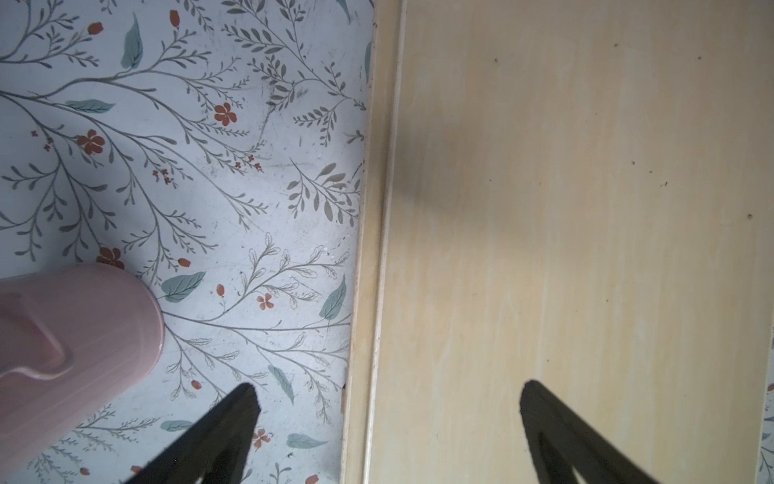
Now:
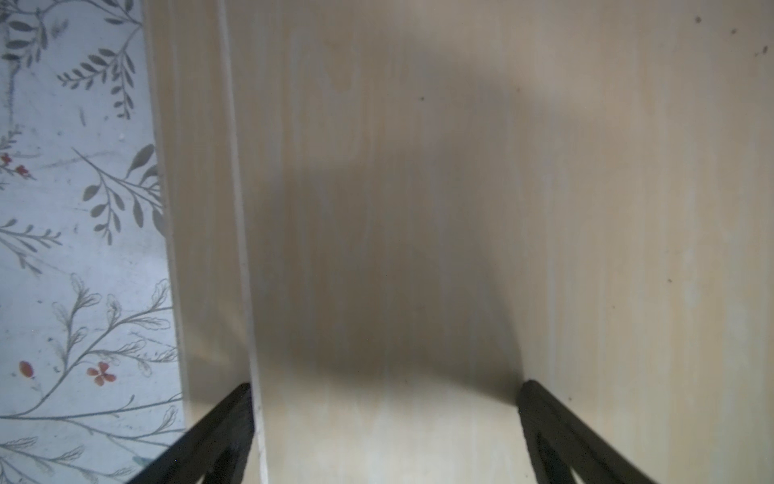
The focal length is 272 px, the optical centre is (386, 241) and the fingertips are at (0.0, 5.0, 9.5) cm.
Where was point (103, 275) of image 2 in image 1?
[285, 236]
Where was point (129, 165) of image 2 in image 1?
[319, 173]
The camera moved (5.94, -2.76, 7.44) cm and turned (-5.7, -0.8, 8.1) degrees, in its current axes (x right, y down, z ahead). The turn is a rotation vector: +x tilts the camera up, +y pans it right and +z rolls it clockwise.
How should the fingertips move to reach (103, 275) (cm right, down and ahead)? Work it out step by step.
Match in image 1: (285, 236)
Lens distortion: small
Corrected for the turn = (285, 236) rotated by (5.7, 0.8, -8.1) degrees = (287, 223)
Shift in x = 287 - 103 = 184 px
Pixels from centre = 287 - 386 = -99 px
Depth = (focal length * move right - pixels from centre * move ahead) / shift = (272 * 5.94 - (-99) * 7.44) / 184 = (1615.68 - (-736.56)) / 184 = 2352.24 / 184 = 12.8 cm
Right of the camera = (x - centre x) * depth / focal length = (103 - 386) * 12.8 / 272 = -13.3 cm
Down from the camera = (y - centre y) * depth / focal length = (275 - 241) * 12.8 / 272 = 1.6 cm
From the fingertips = (right, down, depth) - fingertips = (-13.3, 1.6, 12.8) - (0.0, 5.0, 9.5) = (-13.3, -3.4, 3.3) cm
Between the fingers? no
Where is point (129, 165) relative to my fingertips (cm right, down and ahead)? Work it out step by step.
Match in image 1: (319, 173)
Lens distortion: small
Corrected for the turn = (319, 173) rotated by (5.7, 0.8, -8.1) degrees = (310, 154)
Shift in x = 310 - 129 = 181 px
Pixels from centre = 310 - 386 = -76 px
Depth = (focal length * move right - pixels from centre * move ahead) / shift = (272 * 5.94 - (-76) * 7.44) / 181 = (1615.68 - (-565.44)) / 181 = 2181.12 / 181 = 12.1 cm
Right of the camera ≈ -11.5 cm
Down from the camera ≈ -3.1 cm
From the fingertips = (right, down, depth) - fingertips = (-11.5, -3.1, 12.1) - (0.0, 5.0, 9.5) = (-11.5, -8.1, 2.6) cm
Between the fingers? no
